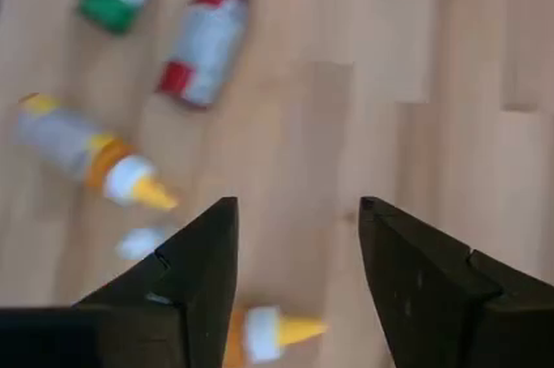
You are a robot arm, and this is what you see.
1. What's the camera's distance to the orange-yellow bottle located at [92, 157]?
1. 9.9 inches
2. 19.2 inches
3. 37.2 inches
1
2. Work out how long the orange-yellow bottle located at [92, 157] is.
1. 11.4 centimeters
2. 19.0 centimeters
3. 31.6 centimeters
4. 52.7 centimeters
1
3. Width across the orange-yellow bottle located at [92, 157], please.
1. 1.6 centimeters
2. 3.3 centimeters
2
